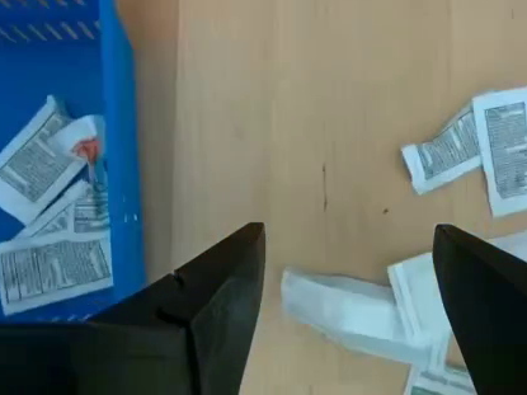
Is 3 inches more than the distance from the fingertips to the blue bin seen at (x=20, y=128)? Answer yes or no.
No.
